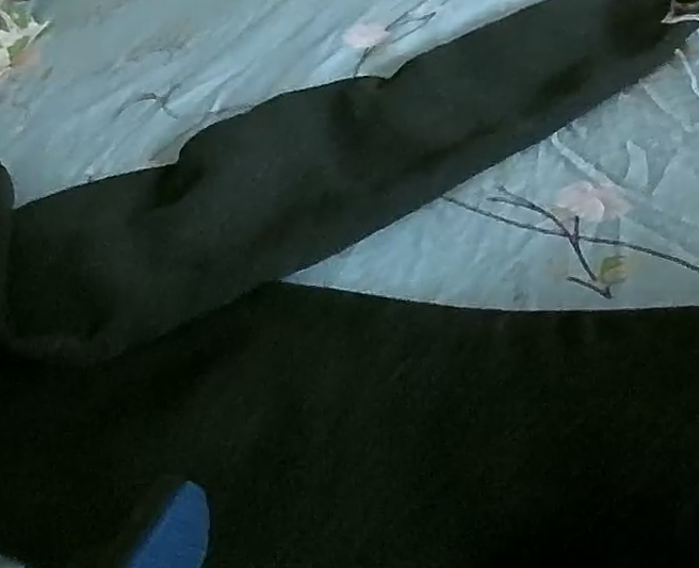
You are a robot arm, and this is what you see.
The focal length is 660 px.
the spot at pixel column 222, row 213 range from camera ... 29 cm
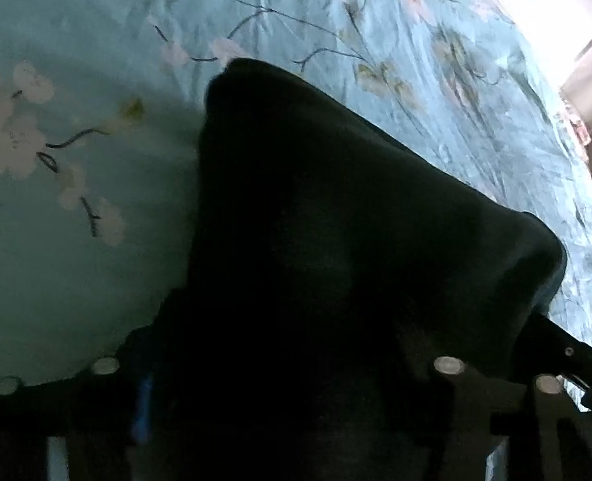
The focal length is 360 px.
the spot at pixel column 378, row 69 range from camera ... 28 cm
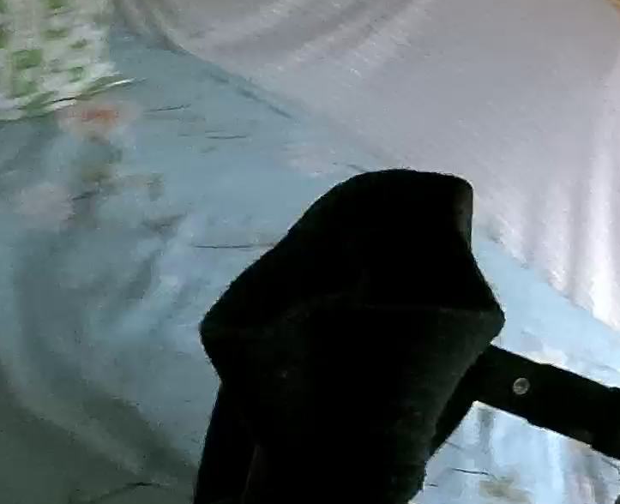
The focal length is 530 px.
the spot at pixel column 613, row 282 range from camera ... 74 cm
